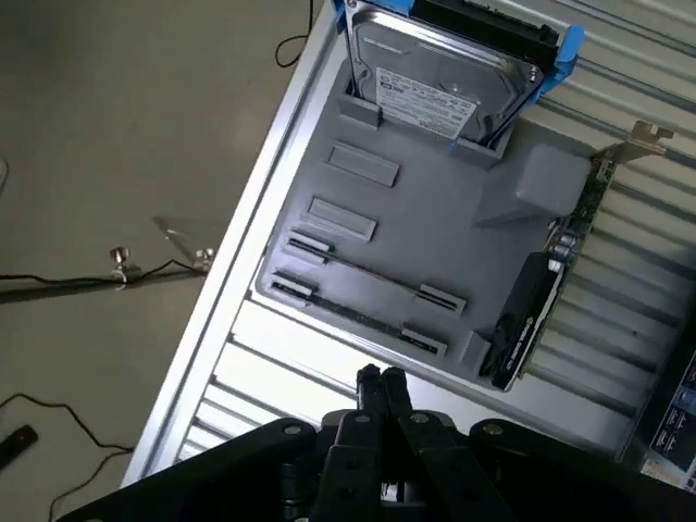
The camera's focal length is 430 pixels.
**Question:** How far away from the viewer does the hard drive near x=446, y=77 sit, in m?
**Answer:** It's roughly 0.223 meters from the lens.

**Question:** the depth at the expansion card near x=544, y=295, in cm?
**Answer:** Looks like 26.2 centimeters.

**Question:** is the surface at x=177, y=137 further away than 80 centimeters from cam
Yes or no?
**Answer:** yes

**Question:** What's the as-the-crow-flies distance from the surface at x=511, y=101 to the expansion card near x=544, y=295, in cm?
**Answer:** It comes to 11.7 centimeters.

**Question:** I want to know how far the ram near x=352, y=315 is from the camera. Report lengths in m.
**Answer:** Around 0.338 meters.

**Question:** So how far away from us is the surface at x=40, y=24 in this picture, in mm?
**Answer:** Its depth is about 1306 millimeters.

